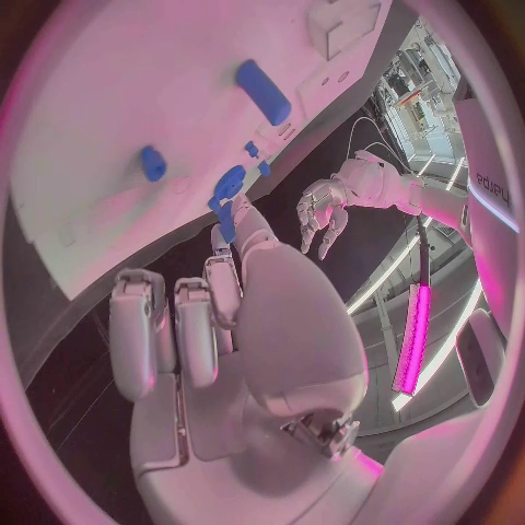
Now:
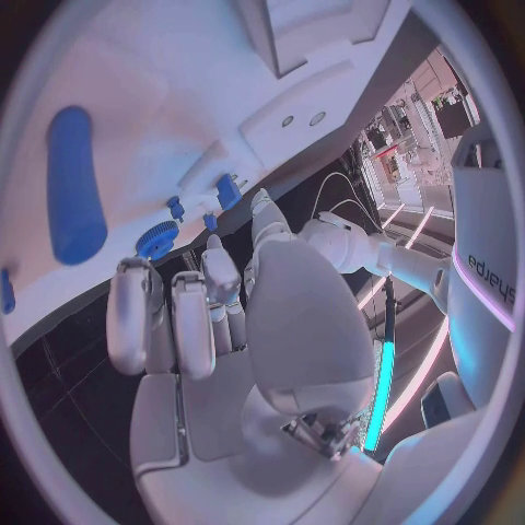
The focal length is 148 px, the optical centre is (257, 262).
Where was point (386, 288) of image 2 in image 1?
[419, 233]
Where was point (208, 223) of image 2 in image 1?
[263, 170]
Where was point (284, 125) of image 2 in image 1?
[323, 84]
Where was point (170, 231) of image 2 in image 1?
[240, 172]
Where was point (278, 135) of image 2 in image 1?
[318, 91]
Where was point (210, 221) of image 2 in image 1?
[265, 168]
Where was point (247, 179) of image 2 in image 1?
[295, 128]
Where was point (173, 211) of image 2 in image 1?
[250, 152]
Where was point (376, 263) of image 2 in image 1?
[408, 201]
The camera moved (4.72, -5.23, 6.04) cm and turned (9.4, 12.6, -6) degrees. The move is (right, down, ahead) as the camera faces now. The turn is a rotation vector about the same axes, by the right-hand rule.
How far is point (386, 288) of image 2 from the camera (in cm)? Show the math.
In image 1: (419, 233)
Lens distortion: too large to triangulate
Depth by eye: about 50.5 cm
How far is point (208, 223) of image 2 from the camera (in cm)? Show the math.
In image 1: (263, 170)
Lens distortion: too large to triangulate
Depth by eye: about 24.8 cm
